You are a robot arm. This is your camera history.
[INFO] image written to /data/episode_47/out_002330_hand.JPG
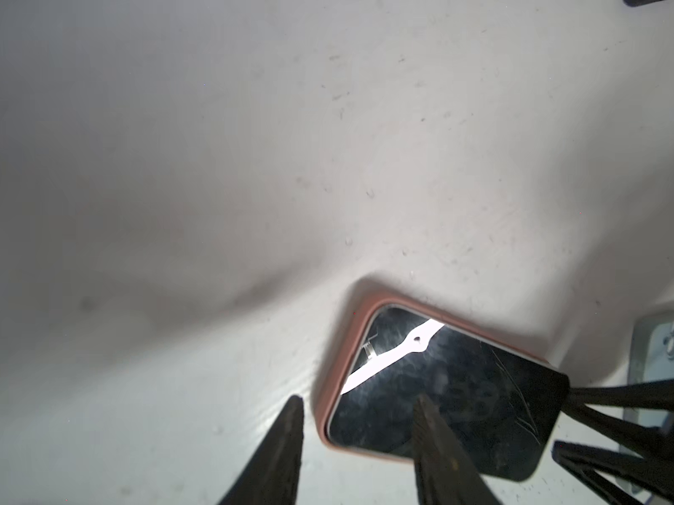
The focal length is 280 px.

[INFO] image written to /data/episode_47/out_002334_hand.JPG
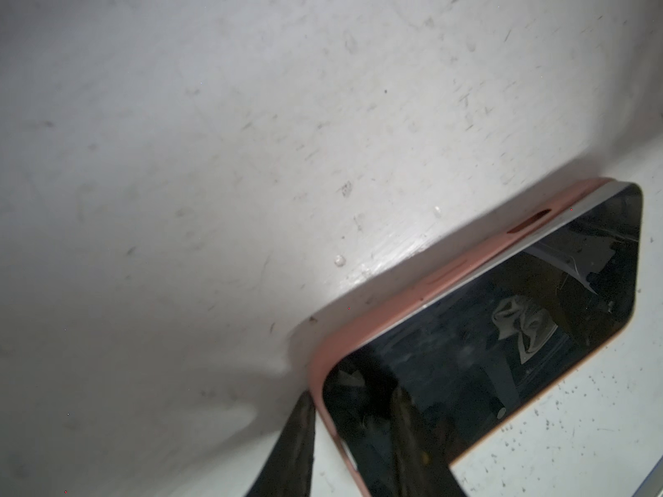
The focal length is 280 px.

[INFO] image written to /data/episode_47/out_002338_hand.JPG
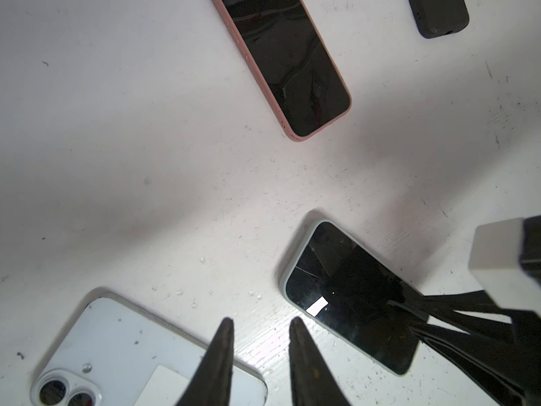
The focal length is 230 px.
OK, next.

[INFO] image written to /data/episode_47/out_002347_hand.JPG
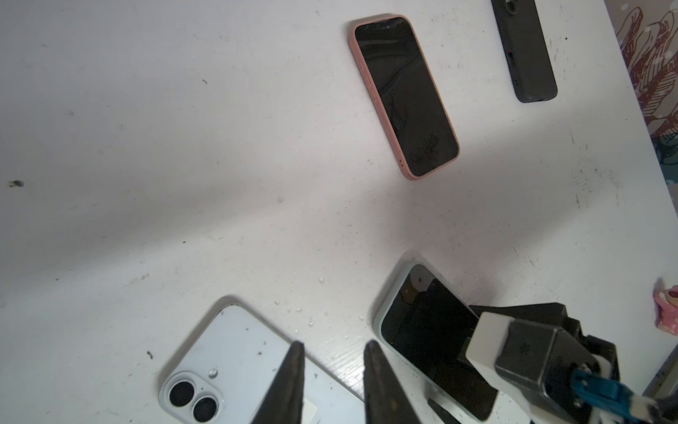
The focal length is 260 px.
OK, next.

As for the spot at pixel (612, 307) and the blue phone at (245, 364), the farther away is the spot at pixel (612, 307).
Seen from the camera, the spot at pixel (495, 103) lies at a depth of 31.6 centimetres.
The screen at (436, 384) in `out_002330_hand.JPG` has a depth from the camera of 14.8 centimetres.
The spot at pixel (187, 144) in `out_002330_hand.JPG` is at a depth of 11.2 centimetres.
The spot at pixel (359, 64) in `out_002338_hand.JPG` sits 23.5 centimetres from the camera.
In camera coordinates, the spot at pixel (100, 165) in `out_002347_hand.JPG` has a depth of 16.6 centimetres.
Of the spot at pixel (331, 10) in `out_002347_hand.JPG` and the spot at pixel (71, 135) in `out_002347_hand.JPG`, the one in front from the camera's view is the spot at pixel (71, 135) in `out_002347_hand.JPG`.
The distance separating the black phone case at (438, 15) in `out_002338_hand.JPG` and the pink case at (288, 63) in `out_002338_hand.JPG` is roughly 20.4 centimetres.
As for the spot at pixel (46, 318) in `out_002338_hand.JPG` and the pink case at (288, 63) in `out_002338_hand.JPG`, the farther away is the pink case at (288, 63) in `out_002338_hand.JPG`.
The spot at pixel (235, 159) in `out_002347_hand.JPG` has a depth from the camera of 19.8 centimetres.
